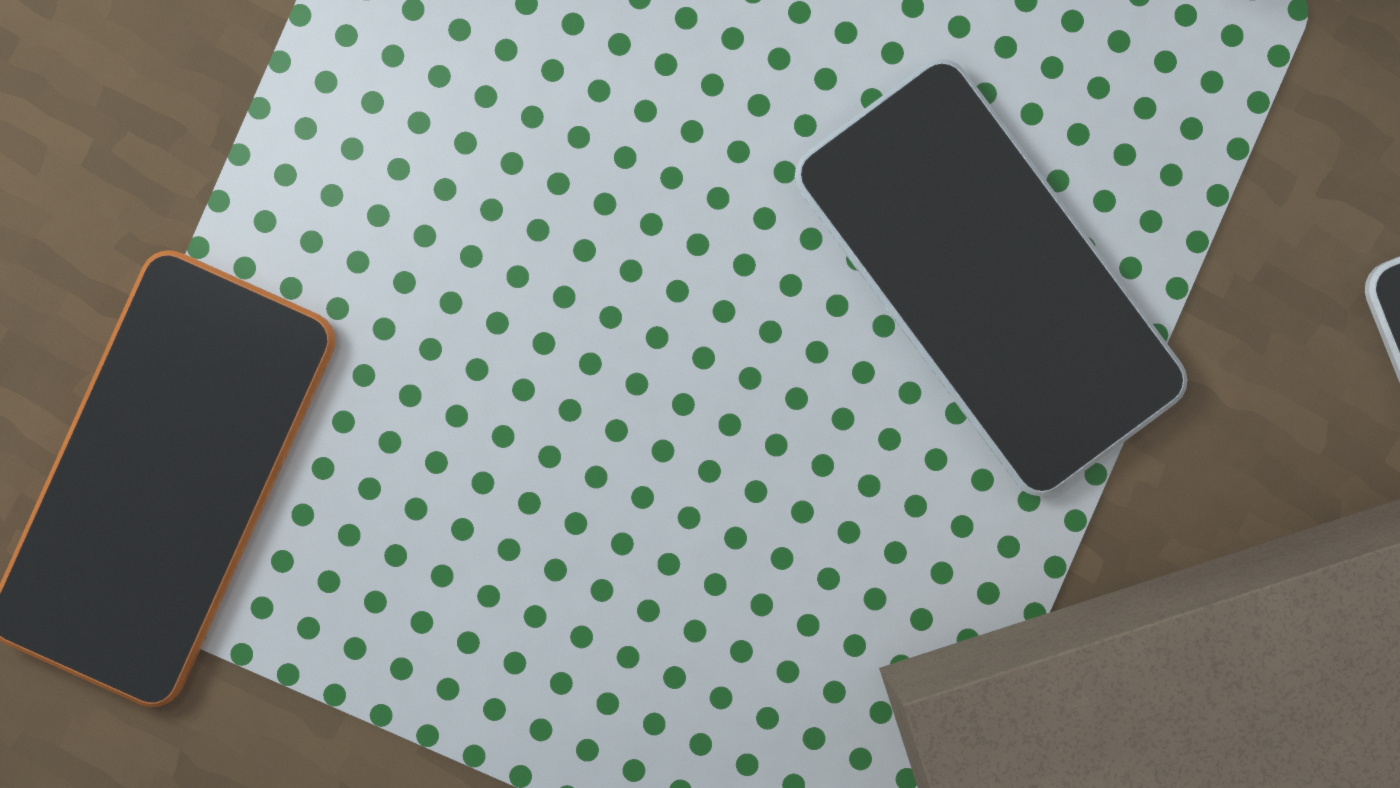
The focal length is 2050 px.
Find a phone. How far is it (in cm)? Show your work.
Location: (162, 478)
Edges: (73, 674), (249, 283)
Size in the image = √((249 − 73)² + (674 − 283)²) = 429 px
Real size ≈ 15.7 cm
Distance from the camera = focal length × real size ÷ size in the image = 2050 × 15.7 ÷ 429 = 75.0 cm
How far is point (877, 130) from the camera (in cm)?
75.0
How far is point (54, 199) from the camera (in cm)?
76.0
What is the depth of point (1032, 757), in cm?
66.8
